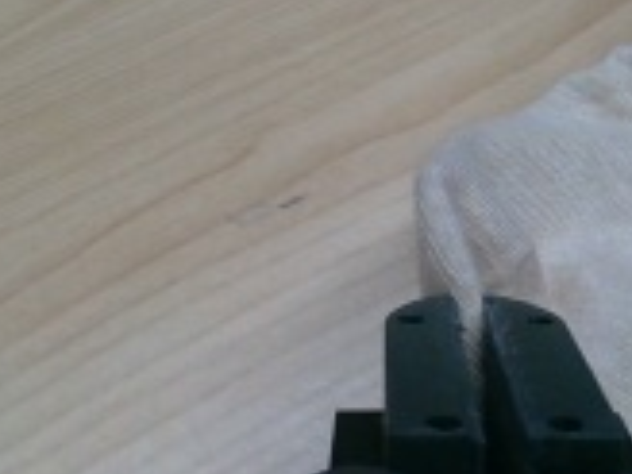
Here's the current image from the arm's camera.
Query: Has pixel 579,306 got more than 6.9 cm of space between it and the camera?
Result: Yep
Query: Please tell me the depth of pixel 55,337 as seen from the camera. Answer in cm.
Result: 17.4
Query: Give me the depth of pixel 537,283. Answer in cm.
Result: 14.0
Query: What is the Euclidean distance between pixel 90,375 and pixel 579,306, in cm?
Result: 9.5
